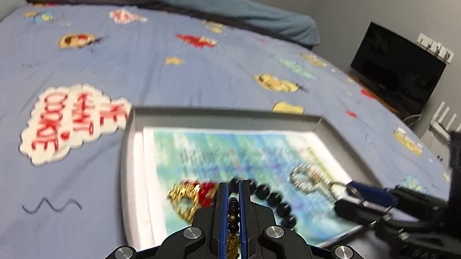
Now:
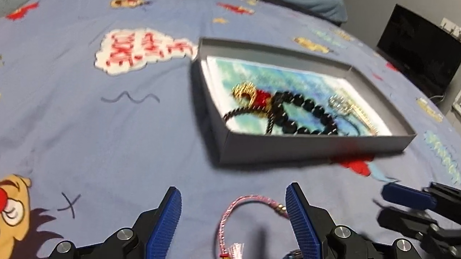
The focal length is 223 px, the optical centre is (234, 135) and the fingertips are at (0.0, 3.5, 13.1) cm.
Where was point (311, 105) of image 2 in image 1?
[266, 192]
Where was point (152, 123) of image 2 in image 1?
[74, 242]
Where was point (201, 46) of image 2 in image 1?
[134, 116]
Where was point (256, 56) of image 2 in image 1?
[203, 122]
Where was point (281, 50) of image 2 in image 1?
[234, 112]
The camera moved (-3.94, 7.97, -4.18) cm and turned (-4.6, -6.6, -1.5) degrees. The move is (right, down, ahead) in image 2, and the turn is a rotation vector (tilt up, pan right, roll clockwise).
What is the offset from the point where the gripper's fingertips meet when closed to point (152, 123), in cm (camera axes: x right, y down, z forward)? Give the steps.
Match in image 1: (74, 242)
Lens distortion: too large to triangulate
Depth: about 18.5 cm
Right of the camera: about -7.2 cm
Down from the camera: about -1.1 cm
From the fingertips = (right, down, depth) - fingertips = (-7.2, -1.1, 18.5) - (0.0, 3.5, 13.1) = (-7.2, -4.6, 5.4) cm
Would closing now pinch that exact spot? no
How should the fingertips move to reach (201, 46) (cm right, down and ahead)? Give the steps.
Match in image 1: (134, 116)
Lens distortion: too large to triangulate
Depth: about 28.7 cm
Right of the camera: about -4.6 cm
Down from the camera: about -12.3 cm
From the fingertips = (right, down, depth) - fingertips = (-4.6, -12.3, 28.7) - (0.0, 3.5, 13.1) = (-4.6, -15.8, 15.6) cm
Would closing now pinch that exact spot? no
